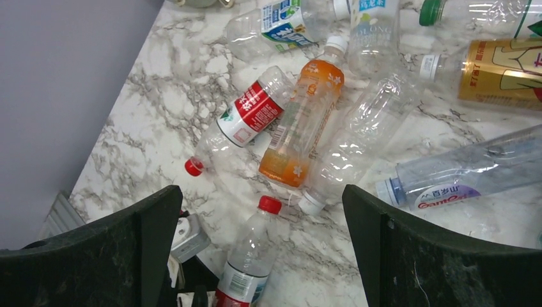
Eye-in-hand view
Rotating the picture 90 degrees counterclockwise, which would sit farther right, the orange bottle located at <285, 164> or the white-capped bottle located at <285, 25>? Answer: the orange bottle
Trimming the image from the top edge downward, which of the orange bottle located at <285, 164> or the white-capped bottle located at <285, 25> stays visible longer? Answer: the orange bottle
